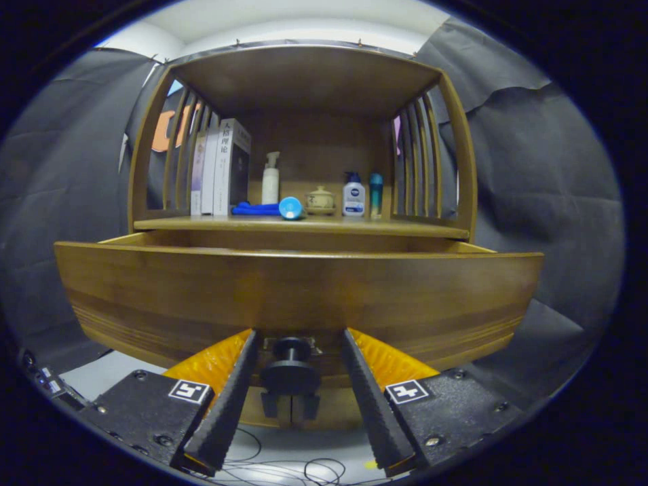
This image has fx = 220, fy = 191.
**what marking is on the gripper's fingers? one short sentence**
Each side has a black and white square fiducial-style tag.

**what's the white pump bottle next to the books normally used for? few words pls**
dispensing liquid or foam

**The spot at pixel (x=298, y=225) is how far from the camera?**
26.8 cm

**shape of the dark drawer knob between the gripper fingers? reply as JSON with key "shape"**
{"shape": "round"}

**In the actual world, the spot at pixel (x=298, y=225) is how far from point (x=195, y=314)?**
17.1 cm

